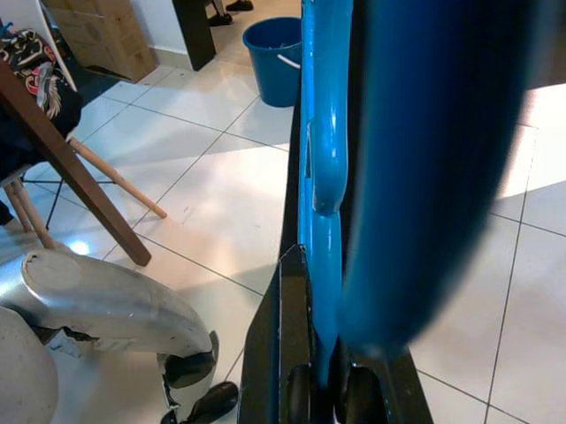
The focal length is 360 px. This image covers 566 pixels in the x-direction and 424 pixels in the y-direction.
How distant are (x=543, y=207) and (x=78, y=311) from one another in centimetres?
108.2

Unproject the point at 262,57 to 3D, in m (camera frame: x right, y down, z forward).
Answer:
(-0.073, -0.515, 1.256)

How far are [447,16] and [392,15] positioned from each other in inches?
0.60

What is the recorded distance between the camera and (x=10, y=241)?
1.20 m

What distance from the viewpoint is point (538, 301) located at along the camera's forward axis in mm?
809

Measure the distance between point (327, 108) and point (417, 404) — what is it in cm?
6.2

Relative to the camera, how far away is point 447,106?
73 mm

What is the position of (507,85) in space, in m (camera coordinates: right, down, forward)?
(0.058, -0.031, 0.092)

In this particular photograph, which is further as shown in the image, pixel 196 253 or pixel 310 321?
pixel 196 253

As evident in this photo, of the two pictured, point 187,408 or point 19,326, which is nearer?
point 19,326

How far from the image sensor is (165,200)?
1144mm

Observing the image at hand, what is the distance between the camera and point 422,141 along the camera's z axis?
76 mm

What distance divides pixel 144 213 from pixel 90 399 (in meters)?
0.53

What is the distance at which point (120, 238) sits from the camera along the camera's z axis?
1000 mm

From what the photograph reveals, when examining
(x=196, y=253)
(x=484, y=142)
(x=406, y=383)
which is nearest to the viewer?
(x=406, y=383)

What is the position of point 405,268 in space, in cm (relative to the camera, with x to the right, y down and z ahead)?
(2.7, 1.4, 7.8)

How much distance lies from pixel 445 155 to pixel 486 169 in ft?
0.13

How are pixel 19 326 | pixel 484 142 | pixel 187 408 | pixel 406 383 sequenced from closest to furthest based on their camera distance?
pixel 406 383 → pixel 484 142 → pixel 19 326 → pixel 187 408

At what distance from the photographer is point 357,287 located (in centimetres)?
8.0

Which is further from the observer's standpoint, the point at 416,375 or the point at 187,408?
the point at 187,408

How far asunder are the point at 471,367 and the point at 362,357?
848 millimetres

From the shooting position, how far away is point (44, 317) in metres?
0.35

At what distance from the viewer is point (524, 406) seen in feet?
2.29
